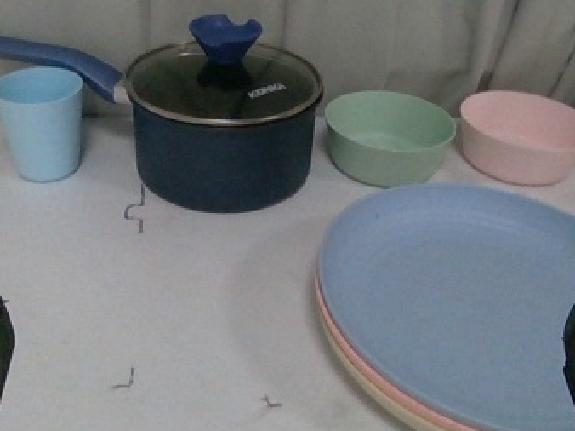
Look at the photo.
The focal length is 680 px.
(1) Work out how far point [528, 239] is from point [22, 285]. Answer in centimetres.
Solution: About 37.9cm
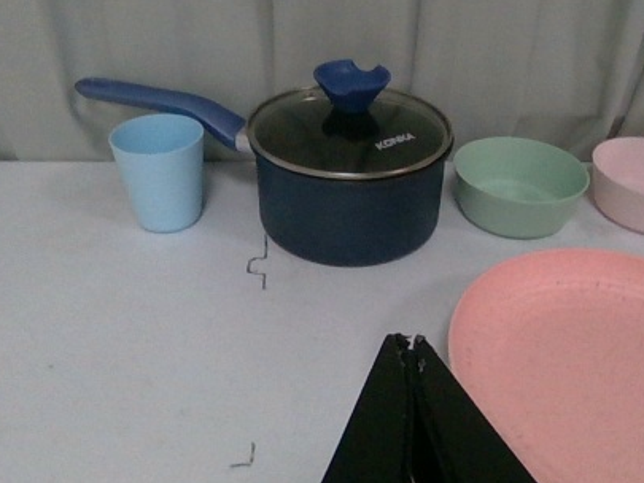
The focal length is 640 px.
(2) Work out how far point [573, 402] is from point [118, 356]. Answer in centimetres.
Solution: About 29.9cm
